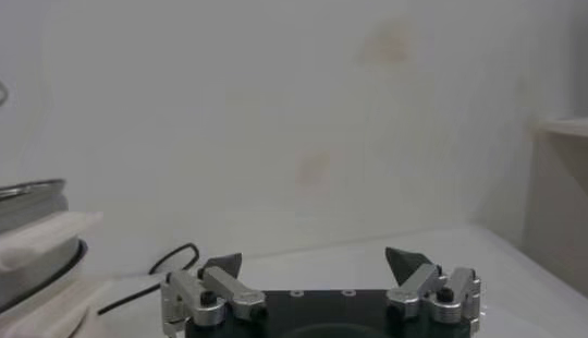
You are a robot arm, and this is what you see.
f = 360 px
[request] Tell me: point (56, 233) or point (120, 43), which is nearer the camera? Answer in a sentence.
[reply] That's point (56, 233).
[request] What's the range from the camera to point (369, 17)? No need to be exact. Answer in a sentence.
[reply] It's about 55 centimetres away.
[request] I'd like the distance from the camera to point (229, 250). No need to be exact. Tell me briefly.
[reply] 63 centimetres, roughly.
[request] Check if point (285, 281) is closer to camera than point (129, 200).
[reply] Yes.
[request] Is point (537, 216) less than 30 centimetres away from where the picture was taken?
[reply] No.
